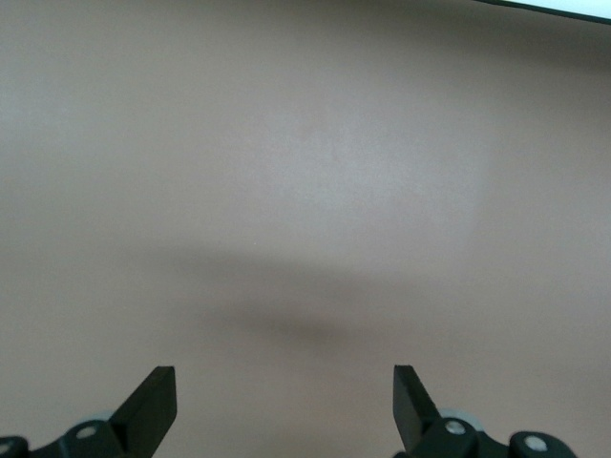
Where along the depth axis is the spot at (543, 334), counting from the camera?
~18.9 inches
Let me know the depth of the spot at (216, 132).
~18.6 inches
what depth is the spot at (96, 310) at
~19.4 inches
